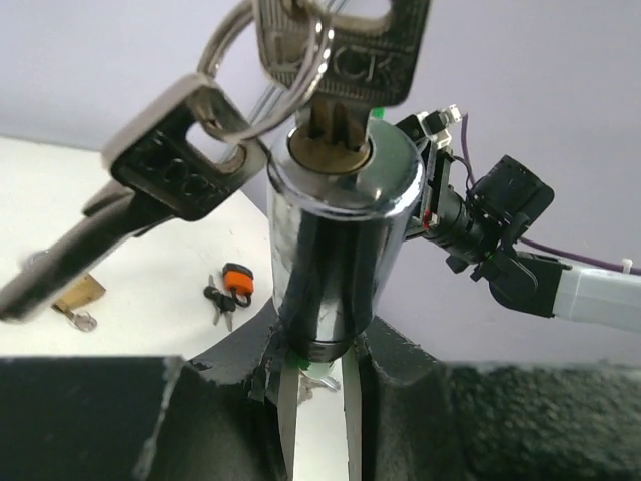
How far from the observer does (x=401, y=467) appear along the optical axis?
5.3cm

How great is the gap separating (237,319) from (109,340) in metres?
0.179

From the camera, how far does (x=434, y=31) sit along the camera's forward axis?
2.418 ft

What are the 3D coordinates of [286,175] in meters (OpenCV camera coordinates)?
(-0.006, -0.013, 0.074)

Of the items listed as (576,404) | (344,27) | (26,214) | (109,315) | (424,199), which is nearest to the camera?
(576,404)

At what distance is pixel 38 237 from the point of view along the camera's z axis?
419mm

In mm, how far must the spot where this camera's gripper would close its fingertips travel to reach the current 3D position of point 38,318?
329

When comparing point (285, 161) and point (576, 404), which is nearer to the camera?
point (576, 404)

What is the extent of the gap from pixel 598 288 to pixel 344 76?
428mm

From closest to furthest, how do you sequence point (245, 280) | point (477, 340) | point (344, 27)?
point (344, 27)
point (245, 280)
point (477, 340)

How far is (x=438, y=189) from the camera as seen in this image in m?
0.380

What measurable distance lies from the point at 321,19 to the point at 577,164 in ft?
2.429

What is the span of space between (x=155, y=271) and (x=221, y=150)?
50.2 centimetres

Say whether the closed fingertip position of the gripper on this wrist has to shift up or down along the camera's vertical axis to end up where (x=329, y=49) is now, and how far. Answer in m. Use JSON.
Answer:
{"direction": "up", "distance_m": 0.049}

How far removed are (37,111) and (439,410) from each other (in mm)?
687

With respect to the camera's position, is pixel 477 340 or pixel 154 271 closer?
pixel 154 271

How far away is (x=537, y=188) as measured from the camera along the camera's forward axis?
15.82 inches

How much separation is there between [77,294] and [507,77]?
733mm

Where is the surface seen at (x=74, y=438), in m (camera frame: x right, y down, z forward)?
(-0.019, 0.015, 0.030)

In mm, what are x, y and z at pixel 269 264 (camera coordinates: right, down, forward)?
(-92, 35, 712)

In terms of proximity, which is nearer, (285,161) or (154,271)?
(285,161)

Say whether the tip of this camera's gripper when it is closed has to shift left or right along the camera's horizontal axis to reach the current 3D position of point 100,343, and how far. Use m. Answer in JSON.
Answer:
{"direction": "left", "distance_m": 0.210}

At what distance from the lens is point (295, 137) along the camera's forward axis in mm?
77

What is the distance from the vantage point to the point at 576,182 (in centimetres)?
65.8

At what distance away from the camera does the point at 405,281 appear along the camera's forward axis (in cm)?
80.0

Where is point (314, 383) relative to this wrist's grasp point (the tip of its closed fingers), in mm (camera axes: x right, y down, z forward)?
(-8, 169, 379)

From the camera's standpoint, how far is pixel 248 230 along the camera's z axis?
2.483ft
